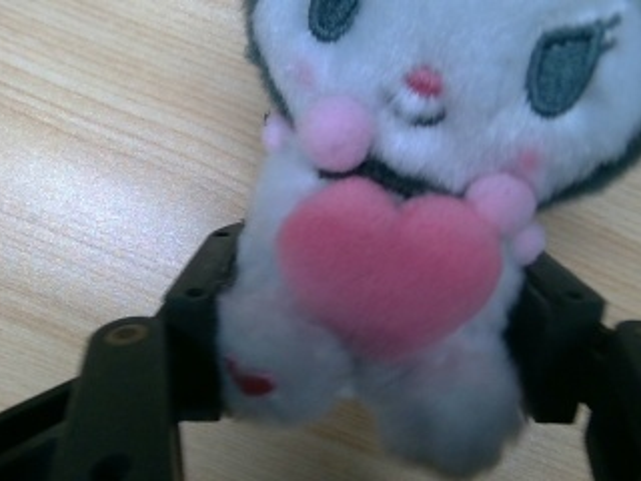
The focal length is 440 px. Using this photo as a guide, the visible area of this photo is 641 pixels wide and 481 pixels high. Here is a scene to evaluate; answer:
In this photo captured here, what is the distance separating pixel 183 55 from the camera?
101 mm

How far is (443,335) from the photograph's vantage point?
6.9 cm

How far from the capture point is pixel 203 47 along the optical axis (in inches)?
3.94

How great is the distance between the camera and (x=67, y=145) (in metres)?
0.11

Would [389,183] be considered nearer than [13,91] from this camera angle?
Yes

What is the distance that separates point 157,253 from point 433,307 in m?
0.07

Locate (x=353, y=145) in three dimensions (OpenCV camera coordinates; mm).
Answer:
(5, -14, 64)

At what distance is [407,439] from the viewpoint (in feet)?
0.24

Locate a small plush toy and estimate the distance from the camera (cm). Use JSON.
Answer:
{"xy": [405, 201], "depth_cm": 6.8}

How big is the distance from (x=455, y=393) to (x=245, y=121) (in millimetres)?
73

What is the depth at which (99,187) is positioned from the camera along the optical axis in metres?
0.11

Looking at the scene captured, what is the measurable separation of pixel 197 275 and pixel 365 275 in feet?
0.10

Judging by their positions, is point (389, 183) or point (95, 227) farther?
point (95, 227)

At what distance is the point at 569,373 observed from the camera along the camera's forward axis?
2.94 inches

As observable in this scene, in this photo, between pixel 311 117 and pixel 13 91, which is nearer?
pixel 311 117

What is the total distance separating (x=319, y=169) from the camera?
0.225 ft

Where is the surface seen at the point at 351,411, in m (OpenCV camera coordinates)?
(0.008, 0.044, 0.112)
